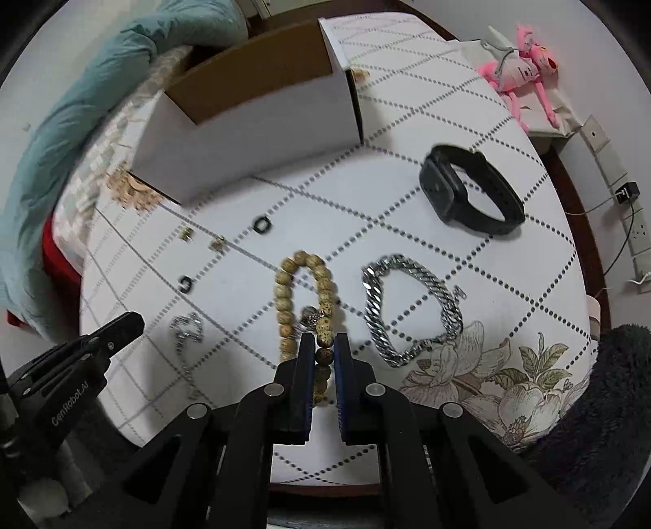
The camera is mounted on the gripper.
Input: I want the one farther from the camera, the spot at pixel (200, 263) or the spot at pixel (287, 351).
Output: spot at pixel (200, 263)
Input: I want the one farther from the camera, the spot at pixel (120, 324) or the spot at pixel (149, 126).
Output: spot at pixel (149, 126)
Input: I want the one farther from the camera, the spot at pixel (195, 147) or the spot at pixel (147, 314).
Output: spot at pixel (147, 314)
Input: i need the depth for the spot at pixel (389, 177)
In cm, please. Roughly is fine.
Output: 16
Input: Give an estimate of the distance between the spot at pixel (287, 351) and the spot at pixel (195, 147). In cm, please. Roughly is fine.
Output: 15
